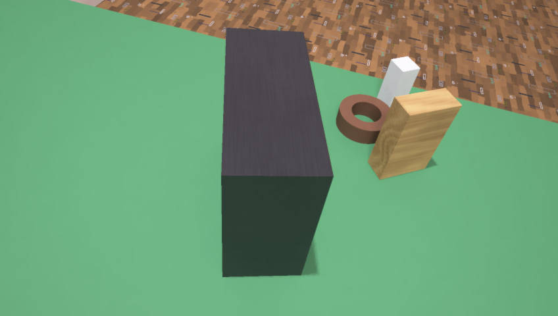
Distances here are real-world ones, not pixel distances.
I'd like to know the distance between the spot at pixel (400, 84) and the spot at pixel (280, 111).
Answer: 22.3 cm.
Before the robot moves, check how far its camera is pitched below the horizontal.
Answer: 48°.
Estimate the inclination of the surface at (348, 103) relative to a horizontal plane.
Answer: 0°.
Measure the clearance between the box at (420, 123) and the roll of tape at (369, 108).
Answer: 2.1 cm.
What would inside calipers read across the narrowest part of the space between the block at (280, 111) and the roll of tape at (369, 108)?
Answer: 6.1 cm.
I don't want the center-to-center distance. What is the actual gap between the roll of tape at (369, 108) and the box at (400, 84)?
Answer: 1.2 cm.
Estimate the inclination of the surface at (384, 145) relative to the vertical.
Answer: 0°.
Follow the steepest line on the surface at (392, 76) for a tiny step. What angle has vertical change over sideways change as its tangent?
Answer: 90°.
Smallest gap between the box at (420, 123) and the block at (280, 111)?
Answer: 8.0 cm.
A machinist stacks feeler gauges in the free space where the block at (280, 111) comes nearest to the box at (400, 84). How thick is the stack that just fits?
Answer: 12.9 cm.
